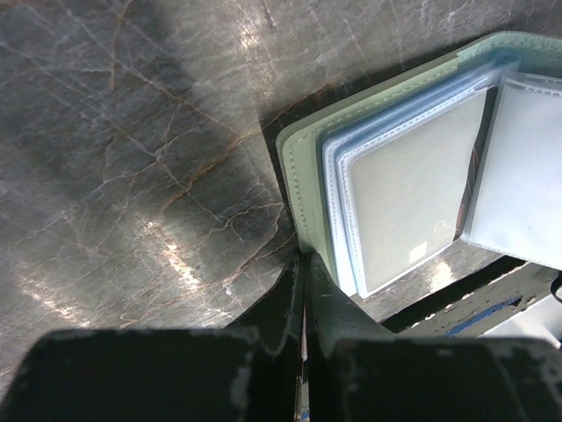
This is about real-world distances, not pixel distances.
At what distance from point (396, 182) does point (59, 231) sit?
0.323 feet

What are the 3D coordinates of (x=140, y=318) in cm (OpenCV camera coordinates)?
(-4.9, 3.8, 13.8)

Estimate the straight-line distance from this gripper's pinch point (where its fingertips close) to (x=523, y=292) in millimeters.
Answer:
271

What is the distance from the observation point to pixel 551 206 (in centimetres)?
13.5

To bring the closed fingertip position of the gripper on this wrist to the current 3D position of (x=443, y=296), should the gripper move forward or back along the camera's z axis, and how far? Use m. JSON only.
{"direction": "forward", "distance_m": 0.110}

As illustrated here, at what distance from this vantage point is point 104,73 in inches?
3.10

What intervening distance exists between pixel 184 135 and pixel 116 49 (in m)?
0.024

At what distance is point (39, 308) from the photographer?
4.53 inches

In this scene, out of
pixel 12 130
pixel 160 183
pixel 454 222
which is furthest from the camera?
pixel 454 222

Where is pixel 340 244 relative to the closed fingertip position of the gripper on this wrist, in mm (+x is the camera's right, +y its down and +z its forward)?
(12, -7, -14)

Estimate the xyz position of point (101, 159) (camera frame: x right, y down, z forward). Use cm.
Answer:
(-4.1, -1.2, 9.1)

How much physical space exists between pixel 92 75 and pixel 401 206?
10.2 centimetres

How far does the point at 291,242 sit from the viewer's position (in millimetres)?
141

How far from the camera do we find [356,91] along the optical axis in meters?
0.106

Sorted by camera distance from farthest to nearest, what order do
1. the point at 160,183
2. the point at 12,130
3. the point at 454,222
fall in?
the point at 454,222
the point at 160,183
the point at 12,130

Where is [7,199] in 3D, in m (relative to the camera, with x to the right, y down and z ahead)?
(-0.061, -0.003, 0.089)

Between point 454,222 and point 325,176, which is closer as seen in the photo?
point 325,176

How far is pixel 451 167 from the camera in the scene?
0.133 m

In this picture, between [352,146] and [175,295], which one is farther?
[175,295]

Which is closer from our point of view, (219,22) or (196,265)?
(219,22)

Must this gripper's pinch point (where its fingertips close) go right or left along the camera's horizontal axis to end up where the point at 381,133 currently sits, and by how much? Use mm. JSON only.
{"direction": "right", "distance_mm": 19}

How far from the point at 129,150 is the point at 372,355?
7.9 centimetres

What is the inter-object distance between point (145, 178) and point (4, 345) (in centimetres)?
7.2

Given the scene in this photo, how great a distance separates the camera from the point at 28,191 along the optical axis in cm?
9.0

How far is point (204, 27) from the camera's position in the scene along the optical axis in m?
0.080

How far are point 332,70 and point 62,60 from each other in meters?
0.060

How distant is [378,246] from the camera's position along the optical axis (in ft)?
0.476
